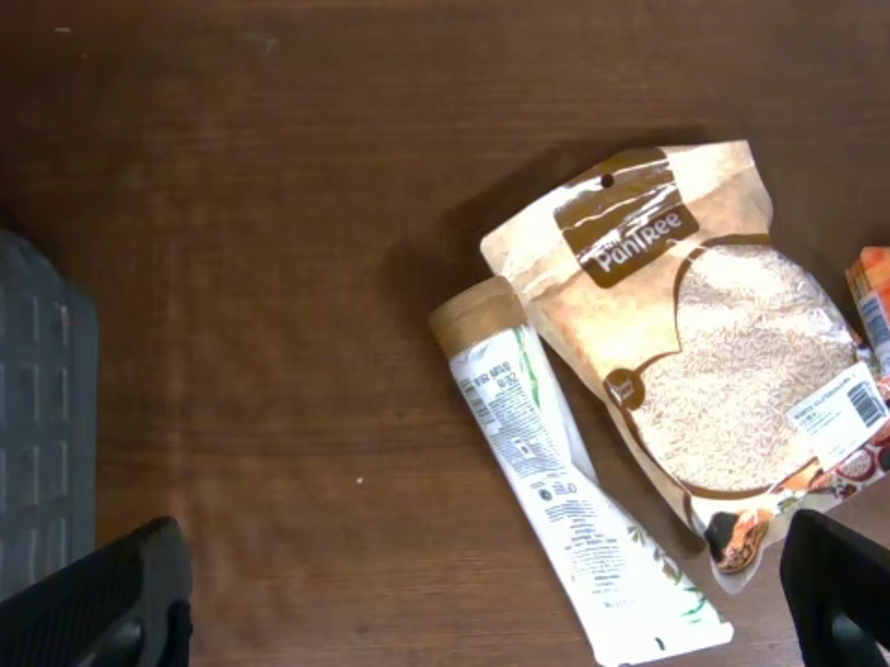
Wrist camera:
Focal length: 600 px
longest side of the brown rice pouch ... 0.224 m.
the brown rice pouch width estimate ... 0.131 m.
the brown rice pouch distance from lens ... 0.330 m.
